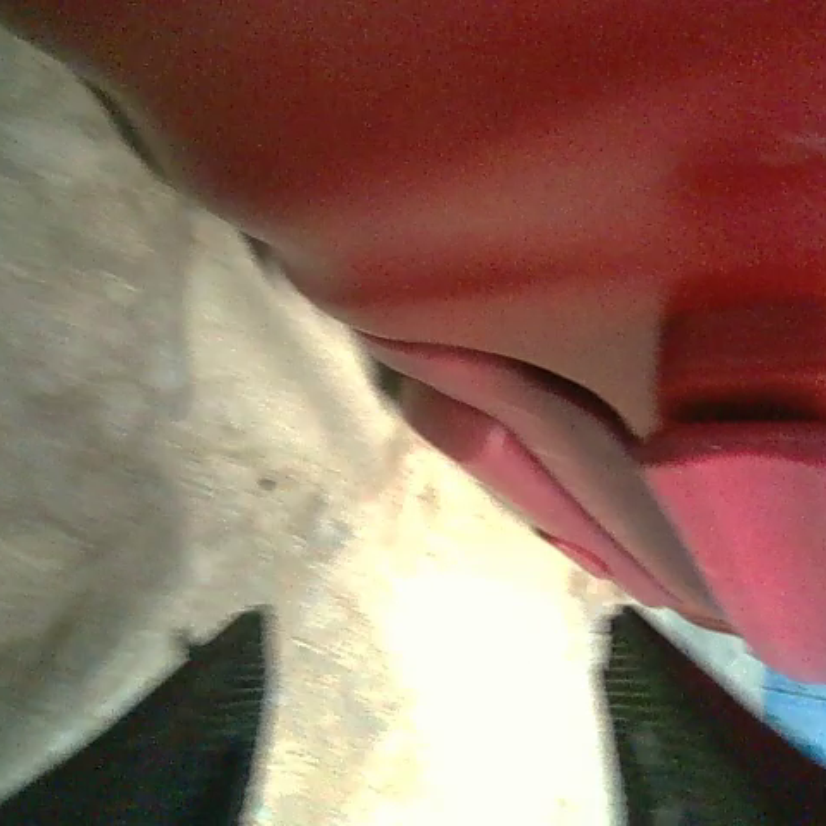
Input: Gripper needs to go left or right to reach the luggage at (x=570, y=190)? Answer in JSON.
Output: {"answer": "right"}
